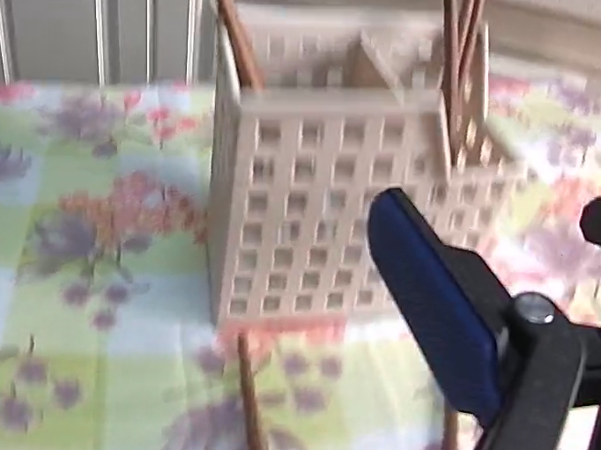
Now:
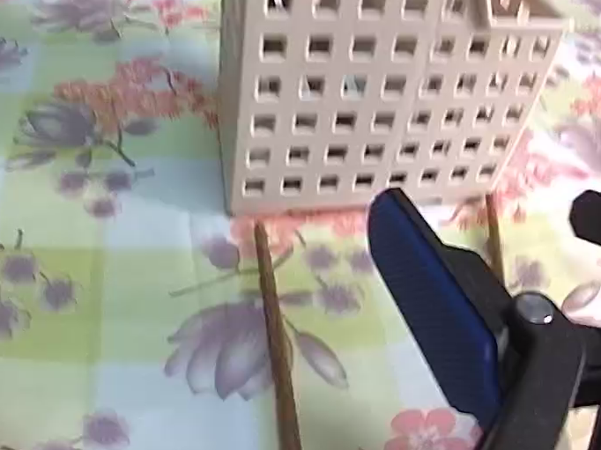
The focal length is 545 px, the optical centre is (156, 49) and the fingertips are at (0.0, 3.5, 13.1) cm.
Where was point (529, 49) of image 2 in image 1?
[486, 190]
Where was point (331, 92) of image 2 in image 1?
[306, 233]
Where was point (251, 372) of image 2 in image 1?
out of view
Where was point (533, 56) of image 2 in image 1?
[490, 196]
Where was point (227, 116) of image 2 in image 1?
[216, 238]
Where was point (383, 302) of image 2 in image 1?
[347, 402]
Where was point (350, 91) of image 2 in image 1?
[323, 233]
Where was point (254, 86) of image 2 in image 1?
[239, 234]
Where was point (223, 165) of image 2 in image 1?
[211, 282]
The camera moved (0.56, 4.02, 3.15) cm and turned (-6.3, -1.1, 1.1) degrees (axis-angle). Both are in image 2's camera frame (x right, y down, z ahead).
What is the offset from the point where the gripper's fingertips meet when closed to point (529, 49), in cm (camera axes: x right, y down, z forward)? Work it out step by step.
Same point in image 1: (486, 190)
Lens distortion: too large to triangulate
Estimated depth ≈ 18.7 cm
Right of the camera ≈ 15.4 cm
Down from the camera ≈ 0.0 cm
From the fingertips = (right, down, depth) - fingertips = (15.4, 0.0, 18.7) - (0.0, 3.5, 13.1) = (15.4, -3.5, 5.6) cm
Between the fingers? no
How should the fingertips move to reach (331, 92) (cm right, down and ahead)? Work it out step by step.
Same point in image 1: (306, 233)
Lens distortion: too large to triangulate
Estimated depth ≈ 20.0 cm
Right of the camera ≈ 6.7 cm
Down from the camera ≈ 1.6 cm
From the fingertips = (right, down, depth) - fingertips = (6.7, 1.6, 20.0) - (0.0, 3.5, 13.1) = (6.7, -1.9, 6.9) cm
Between the fingers? no
